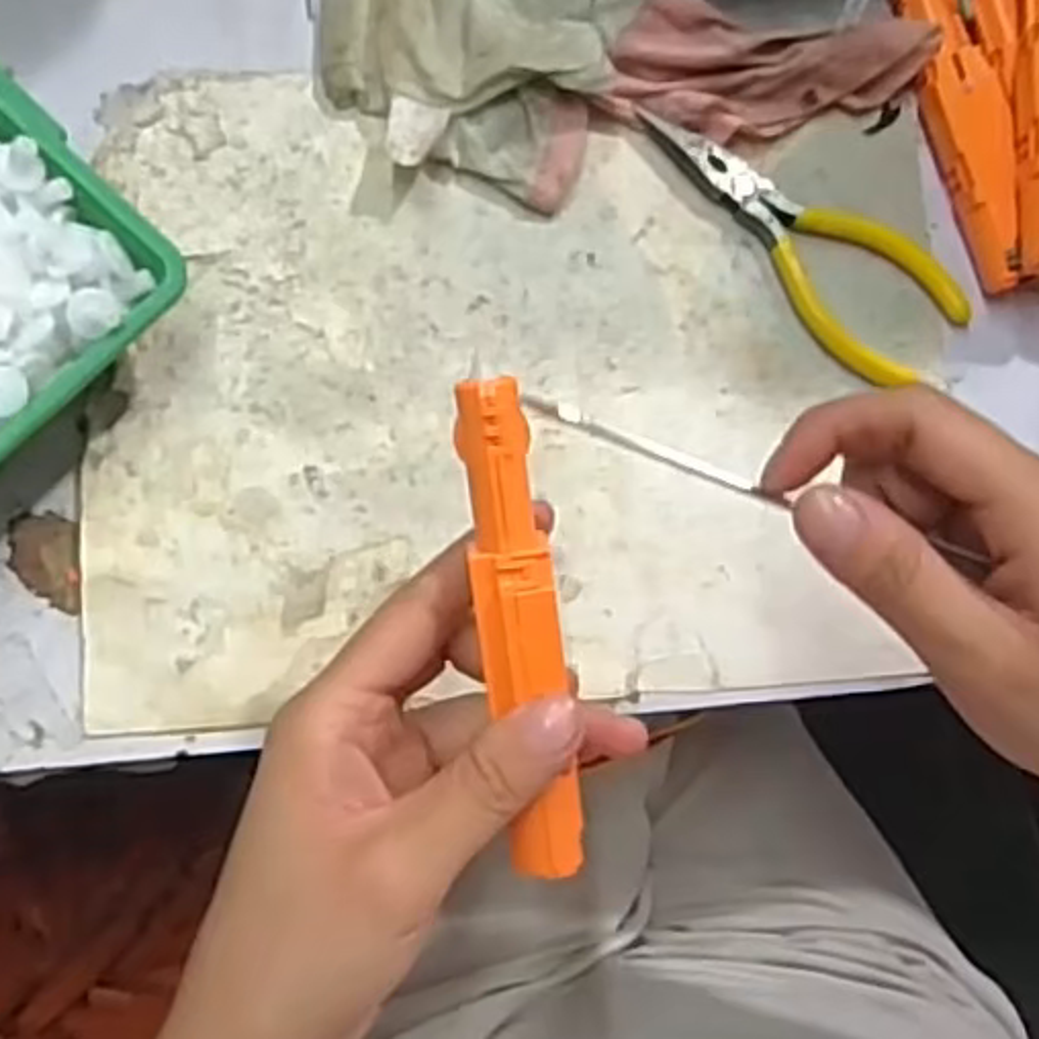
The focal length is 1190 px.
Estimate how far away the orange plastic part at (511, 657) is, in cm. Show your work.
Opposite edges: (483, 378), (555, 878)
Actual size across the view ≈ 11.9 cm
Size in pixels = √((555 − 483)² + (878 − 378)²) = 505 px
Distance = focal length × actual size ÷ size in pixels = 1190 × 11.9 ÷ 505 = 28.0 cm
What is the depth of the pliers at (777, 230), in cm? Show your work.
Opposite edges: (638, 110), (912, 384)
Actual size across the view ≈ 13.1 cm
Size in pixels = √((912 − 638)² + (384 − 110)²) = 387 px
Distance = focal length × actual size ÷ size in pixels = 1190 × 13.1 ÷ 387 = 40.3 cm
